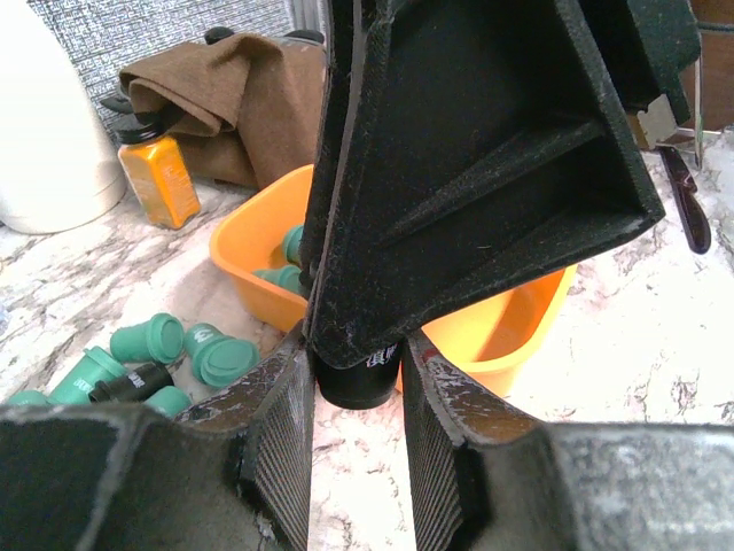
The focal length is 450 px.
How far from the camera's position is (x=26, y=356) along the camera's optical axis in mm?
342

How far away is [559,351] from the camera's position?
31.5cm

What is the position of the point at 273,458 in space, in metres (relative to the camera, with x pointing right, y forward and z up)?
(-0.013, 0.064, -0.026)

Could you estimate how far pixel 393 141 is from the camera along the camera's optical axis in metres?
0.090

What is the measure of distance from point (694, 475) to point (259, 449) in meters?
0.044

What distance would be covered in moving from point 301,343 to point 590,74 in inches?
3.46

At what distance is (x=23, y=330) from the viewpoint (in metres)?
0.364

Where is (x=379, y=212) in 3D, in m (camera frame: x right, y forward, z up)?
(0.003, 0.097, 0.014)

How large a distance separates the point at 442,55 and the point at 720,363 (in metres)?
0.327

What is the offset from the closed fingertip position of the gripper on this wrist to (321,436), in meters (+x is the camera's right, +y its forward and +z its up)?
(-0.022, 0.129, -0.081)

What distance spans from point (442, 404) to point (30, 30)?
0.504 metres

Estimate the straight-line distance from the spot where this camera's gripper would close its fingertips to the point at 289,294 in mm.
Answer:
137

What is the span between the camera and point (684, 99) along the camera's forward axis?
0.091 meters

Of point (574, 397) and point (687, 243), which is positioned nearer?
point (574, 397)

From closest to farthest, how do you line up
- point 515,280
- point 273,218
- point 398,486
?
point 515,280 < point 398,486 < point 273,218

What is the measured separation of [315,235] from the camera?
149mm

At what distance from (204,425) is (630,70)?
104 millimetres

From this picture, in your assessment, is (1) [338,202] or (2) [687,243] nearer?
(1) [338,202]

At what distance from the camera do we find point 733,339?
0.313m

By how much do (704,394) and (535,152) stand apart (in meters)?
0.286

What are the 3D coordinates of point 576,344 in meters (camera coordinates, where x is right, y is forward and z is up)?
(0.149, 0.319, -0.048)

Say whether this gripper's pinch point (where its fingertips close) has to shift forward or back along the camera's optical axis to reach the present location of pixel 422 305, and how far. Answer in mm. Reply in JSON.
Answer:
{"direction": "back", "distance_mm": 41}

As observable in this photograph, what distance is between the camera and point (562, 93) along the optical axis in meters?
0.085

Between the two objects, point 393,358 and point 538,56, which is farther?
point 393,358

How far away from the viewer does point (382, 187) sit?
94 millimetres

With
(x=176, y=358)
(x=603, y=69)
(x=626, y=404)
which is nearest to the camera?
(x=603, y=69)

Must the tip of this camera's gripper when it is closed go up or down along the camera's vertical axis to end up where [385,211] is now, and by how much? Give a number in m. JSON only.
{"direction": "up", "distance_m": 0.032}
